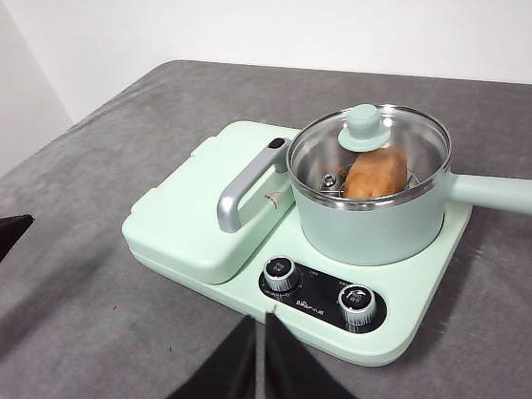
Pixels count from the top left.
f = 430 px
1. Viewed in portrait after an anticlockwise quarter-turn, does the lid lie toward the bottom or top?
top
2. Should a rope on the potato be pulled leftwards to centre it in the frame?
yes
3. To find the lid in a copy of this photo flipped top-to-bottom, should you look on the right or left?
right
